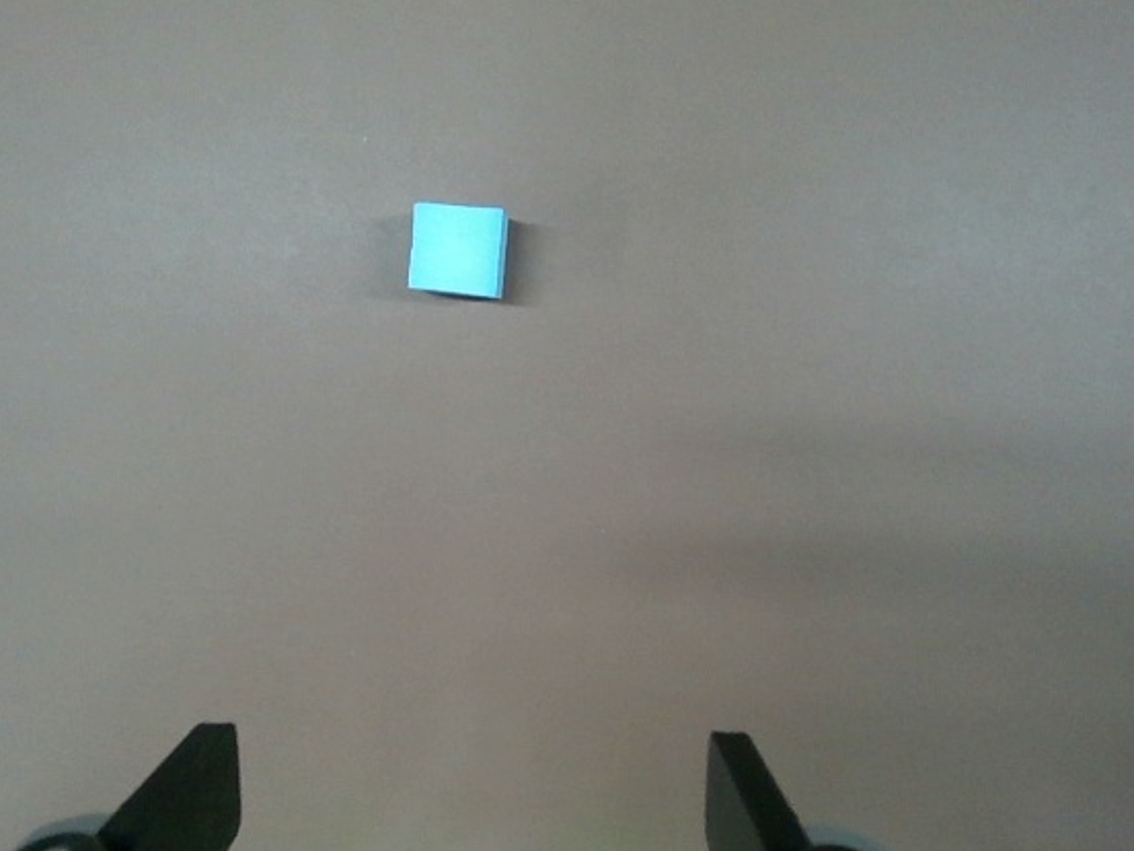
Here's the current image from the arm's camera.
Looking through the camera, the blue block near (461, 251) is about 541 millimetres away.
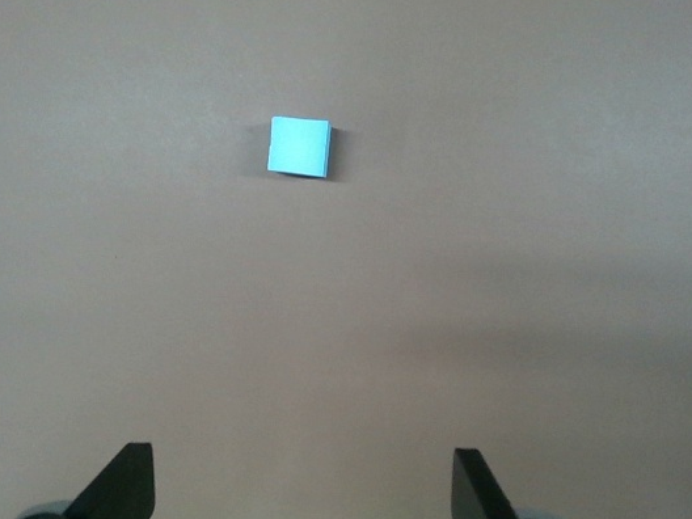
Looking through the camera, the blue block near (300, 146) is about 546 millimetres away.
